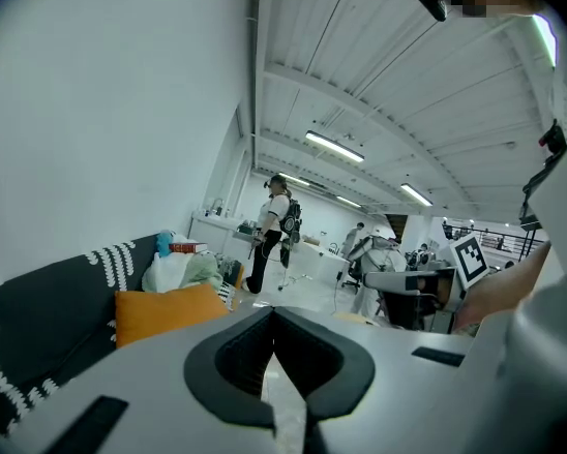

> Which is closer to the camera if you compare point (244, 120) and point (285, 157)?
point (244, 120)
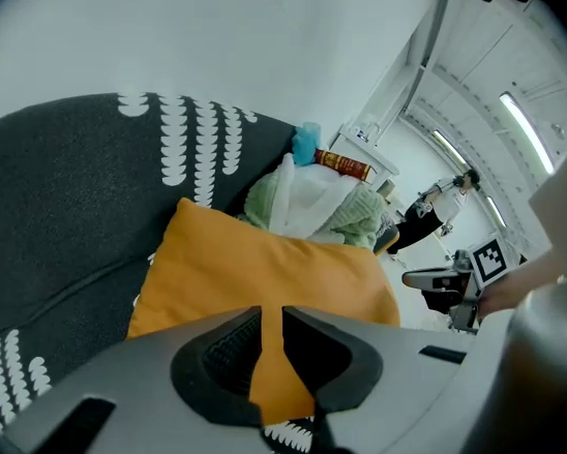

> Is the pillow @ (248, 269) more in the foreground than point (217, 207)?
yes
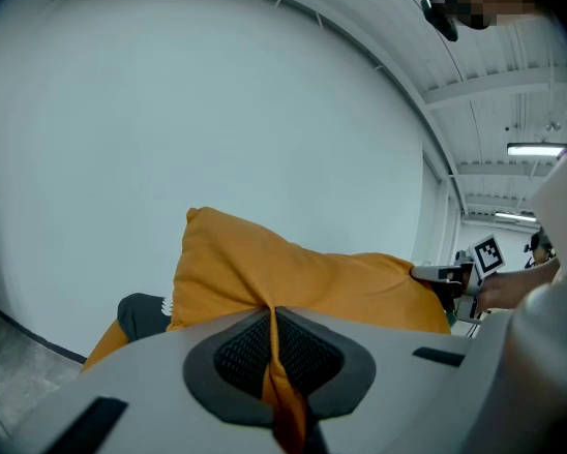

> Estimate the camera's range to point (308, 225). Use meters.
about 0.78 metres
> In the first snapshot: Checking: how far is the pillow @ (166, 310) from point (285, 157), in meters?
about 4.73 metres
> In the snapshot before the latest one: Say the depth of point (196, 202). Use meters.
about 0.31 metres
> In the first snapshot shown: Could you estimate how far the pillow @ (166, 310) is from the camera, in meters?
about 0.49 metres
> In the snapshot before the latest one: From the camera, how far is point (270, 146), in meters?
about 0.44 metres
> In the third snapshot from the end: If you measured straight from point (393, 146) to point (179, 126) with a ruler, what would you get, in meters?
about 3.32 metres
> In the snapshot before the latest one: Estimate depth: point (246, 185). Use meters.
about 0.43 metres
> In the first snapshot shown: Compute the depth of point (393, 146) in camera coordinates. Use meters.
about 2.44 metres
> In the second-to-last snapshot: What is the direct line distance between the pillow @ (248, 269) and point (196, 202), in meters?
about 0.21 metres
